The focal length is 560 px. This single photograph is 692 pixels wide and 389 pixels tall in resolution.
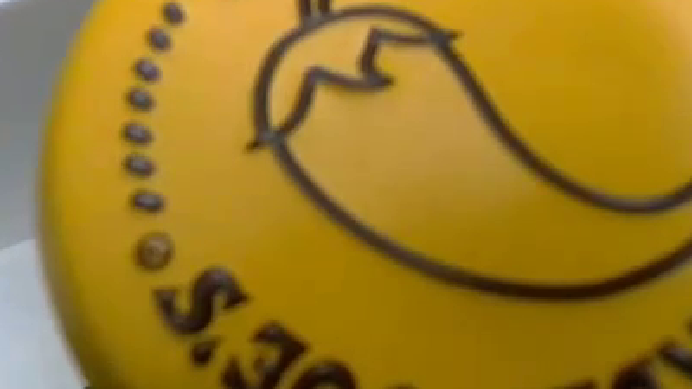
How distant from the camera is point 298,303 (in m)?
0.046

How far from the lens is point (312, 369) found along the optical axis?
1.74 inches

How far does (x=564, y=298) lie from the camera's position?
0.044 m

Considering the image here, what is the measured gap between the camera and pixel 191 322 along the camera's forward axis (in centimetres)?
4.6

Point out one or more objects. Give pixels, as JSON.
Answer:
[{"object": "yellow tin", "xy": [457, 187]}]

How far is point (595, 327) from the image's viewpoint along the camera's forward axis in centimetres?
4.3

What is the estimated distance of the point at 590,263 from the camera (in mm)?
45

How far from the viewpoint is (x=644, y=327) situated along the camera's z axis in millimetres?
43

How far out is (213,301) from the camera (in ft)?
0.153
